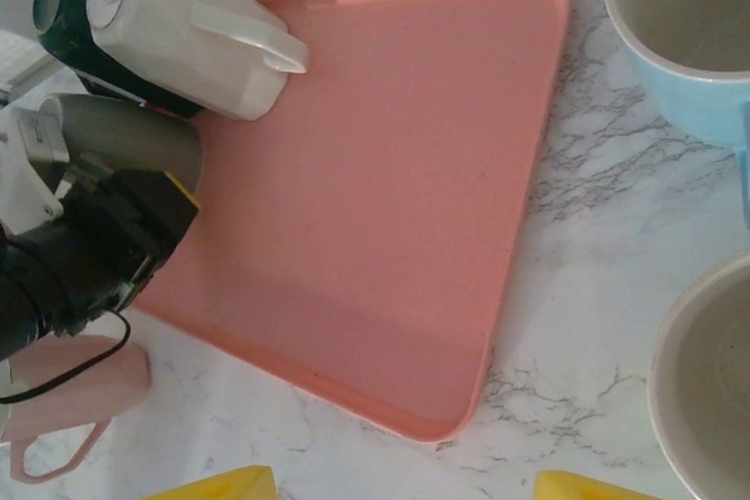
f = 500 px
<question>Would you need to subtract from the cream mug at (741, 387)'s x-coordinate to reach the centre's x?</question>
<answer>yes</answer>
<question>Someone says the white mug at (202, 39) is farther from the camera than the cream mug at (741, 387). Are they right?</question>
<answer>yes</answer>
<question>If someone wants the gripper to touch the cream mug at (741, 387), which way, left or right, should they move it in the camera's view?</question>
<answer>right</answer>
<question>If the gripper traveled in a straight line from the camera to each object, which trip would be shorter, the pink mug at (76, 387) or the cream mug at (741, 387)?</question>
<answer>the cream mug</answer>
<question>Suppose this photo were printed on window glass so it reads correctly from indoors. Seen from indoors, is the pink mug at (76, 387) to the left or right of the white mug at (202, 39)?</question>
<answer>left</answer>
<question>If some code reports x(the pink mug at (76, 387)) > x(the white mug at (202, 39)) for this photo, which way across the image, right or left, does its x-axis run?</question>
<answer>left</answer>
